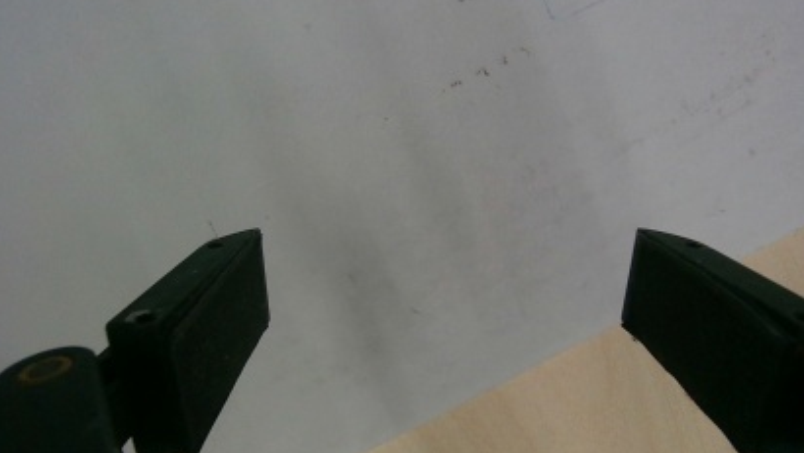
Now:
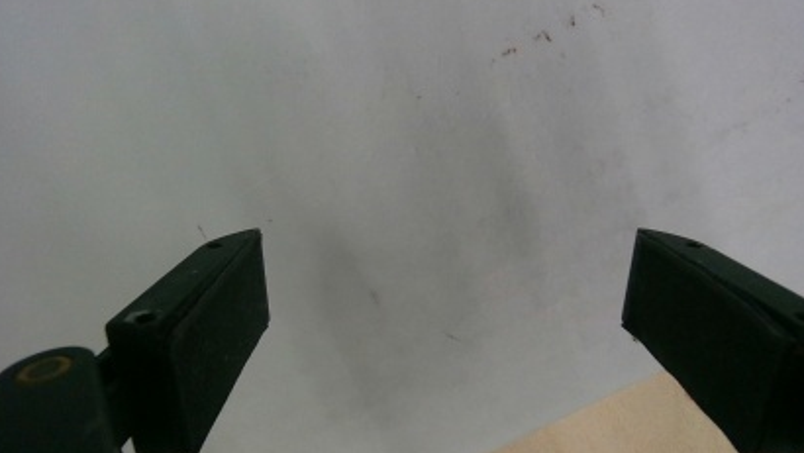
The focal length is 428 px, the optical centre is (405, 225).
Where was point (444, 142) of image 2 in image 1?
[406, 154]
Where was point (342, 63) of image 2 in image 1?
[325, 93]
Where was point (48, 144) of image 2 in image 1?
[89, 156]
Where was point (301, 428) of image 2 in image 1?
[292, 389]
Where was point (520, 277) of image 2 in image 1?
[470, 261]
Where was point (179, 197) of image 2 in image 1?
[194, 198]
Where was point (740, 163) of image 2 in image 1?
[640, 170]
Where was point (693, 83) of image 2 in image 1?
[600, 107]
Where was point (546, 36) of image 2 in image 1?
[484, 72]
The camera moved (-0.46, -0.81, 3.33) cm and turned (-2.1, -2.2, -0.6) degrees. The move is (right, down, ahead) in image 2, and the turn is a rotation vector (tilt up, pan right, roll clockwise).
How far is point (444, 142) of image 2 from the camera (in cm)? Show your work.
Match in image 1: (406, 154)
Lens distortion: small
Without the rotation = (406, 154) rotated by (2.1, 2.2, 0.6) degrees = (423, 138)
Disparity in x = 423 - 444 = -21 px
Pixels from centre = 423 - 405 = 18 px
Depth = (focal length * move right - pixels from centre * move ahead) / disparity = (428 * (-0.46) - 18 * 3.33) / (-21) = (-196.88 - 59.94) / (-21) = -256.82 / (-21) = 12.2 cm
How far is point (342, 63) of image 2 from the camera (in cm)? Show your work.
Match in image 1: (325, 93)
Lens distortion: small
Without the rotation = (325, 93) rotated by (2.1, 2.2, 0.6) degrees = (343, 76)
Disparity in y = 76 - 63 = 13 px
Pixels from centre = 76 - 225 = -149 px
Depth = (focal length * move down - pixels from centre * move ahead) / disparity = (428 * (-0.81) - (-149) * 3.33) / 13 = (-346.68 - (-496.17)) / 13 = 149.49 / 13 = 11.5 cm
